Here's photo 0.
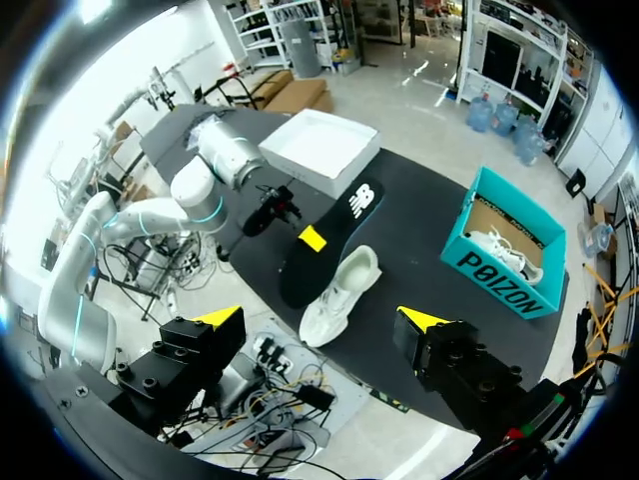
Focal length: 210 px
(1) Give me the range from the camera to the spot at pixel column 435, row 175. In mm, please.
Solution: 671mm
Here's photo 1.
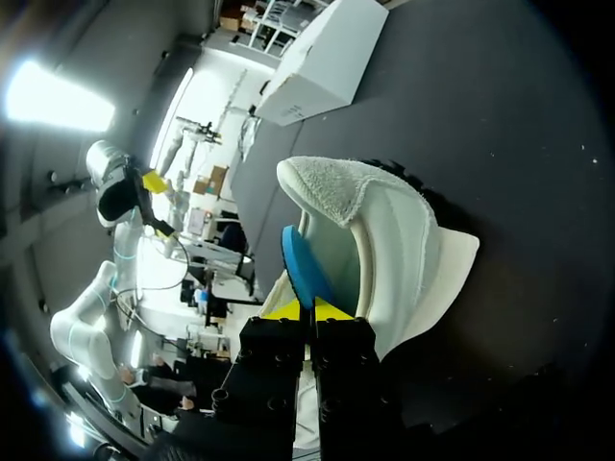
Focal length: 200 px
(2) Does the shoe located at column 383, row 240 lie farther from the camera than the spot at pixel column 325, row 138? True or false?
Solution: False
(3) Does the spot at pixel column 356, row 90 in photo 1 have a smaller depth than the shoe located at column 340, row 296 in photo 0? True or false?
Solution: True
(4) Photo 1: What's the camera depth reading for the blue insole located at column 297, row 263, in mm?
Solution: 106mm
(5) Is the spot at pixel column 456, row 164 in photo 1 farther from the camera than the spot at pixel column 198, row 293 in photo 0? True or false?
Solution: False
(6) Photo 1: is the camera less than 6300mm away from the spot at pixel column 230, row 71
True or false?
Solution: True
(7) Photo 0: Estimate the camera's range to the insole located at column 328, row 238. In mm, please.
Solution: 342mm
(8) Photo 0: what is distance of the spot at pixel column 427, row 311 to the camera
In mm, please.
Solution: 497mm
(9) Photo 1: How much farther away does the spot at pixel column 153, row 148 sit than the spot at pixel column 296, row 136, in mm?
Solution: 2786mm
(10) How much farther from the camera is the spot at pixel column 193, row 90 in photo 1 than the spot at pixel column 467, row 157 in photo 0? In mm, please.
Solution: 1749mm
